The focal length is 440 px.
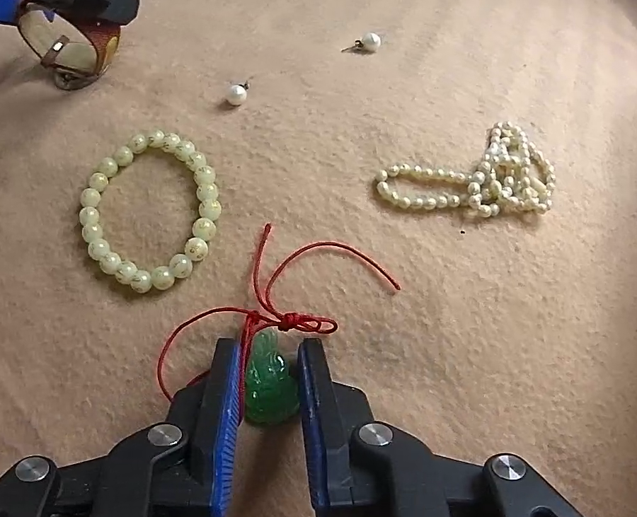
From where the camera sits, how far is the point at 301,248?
5.61 inches

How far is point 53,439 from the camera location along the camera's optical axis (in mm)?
114

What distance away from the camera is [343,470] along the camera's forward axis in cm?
7.4

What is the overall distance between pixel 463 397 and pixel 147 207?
0.125 metres

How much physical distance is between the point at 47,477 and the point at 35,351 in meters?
0.084

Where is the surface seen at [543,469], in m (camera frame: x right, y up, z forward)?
(0.073, -0.066, 0.113)

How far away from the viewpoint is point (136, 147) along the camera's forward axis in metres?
0.156

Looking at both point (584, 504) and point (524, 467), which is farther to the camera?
point (584, 504)

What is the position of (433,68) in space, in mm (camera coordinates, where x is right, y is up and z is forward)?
(54, 85, 181)

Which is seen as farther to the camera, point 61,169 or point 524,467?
point 61,169

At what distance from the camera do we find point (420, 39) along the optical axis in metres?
0.189

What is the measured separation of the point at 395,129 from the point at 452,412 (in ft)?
0.347

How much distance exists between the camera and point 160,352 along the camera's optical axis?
12.8 cm

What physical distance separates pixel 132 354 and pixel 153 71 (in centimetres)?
13.0

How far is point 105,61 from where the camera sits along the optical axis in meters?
0.164

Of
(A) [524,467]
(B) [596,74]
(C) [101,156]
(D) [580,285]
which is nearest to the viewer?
(A) [524,467]

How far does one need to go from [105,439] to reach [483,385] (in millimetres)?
118

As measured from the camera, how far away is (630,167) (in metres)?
0.162

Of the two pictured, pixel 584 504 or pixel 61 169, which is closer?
pixel 584 504

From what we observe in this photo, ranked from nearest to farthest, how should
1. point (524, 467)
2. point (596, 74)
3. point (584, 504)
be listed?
point (524, 467)
point (584, 504)
point (596, 74)

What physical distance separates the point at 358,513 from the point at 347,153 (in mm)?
124

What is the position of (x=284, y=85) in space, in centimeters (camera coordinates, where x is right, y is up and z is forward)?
(-1.3, 7.3, 17.3)

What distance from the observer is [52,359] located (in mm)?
125
